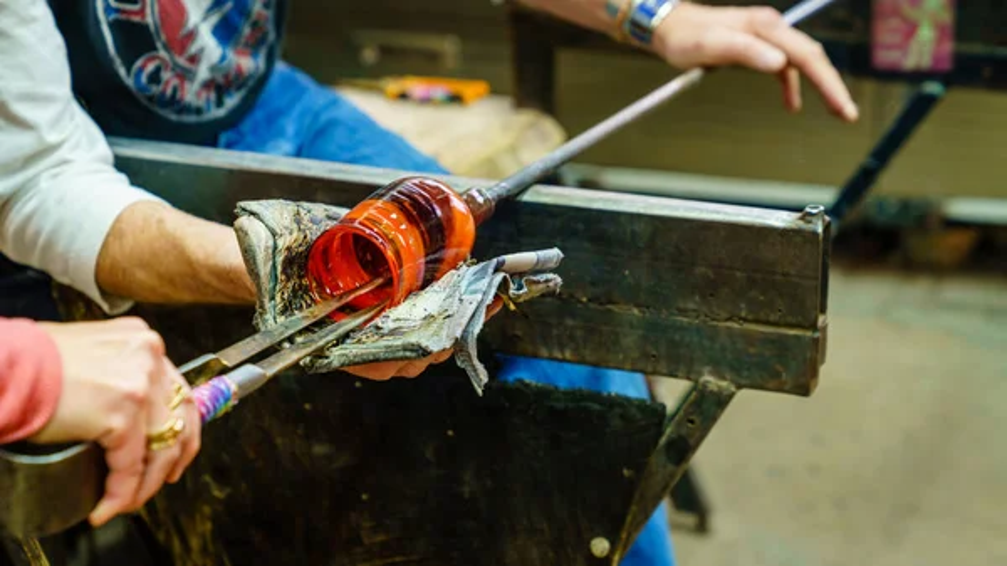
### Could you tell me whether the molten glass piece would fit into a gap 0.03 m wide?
no

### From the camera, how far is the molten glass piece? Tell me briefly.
1.26 m from the camera.

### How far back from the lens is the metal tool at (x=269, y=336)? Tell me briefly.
Maybe 1.19 m.

